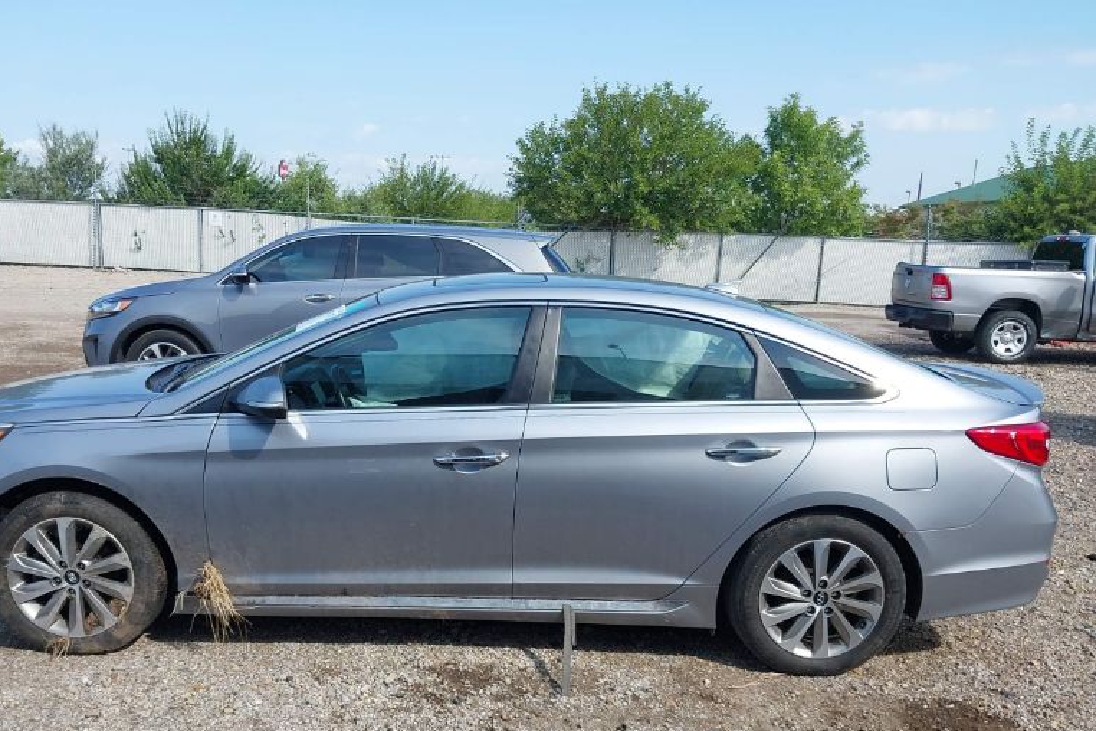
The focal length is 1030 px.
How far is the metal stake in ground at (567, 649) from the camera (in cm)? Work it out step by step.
Opposite edges: (570, 605), (565, 696)
Real size ~ 37.4 cm
Size in pixels = sqrt((570 - 565)**2 + (696 - 605)**2) = 91 px
Distance = focal length * real size / size in pixels = 1030 * 37.4 / 91 = 423.3 cm
